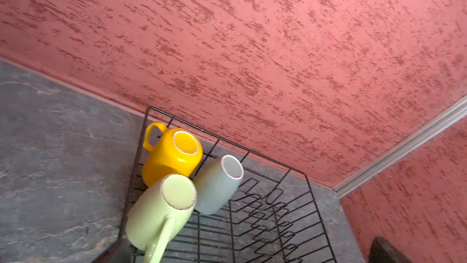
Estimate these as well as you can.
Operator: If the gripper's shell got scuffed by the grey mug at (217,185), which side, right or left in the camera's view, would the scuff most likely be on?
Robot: Left.
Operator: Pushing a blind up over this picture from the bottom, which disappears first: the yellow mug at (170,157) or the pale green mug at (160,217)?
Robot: The pale green mug.
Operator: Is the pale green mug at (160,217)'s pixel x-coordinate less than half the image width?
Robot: Yes.
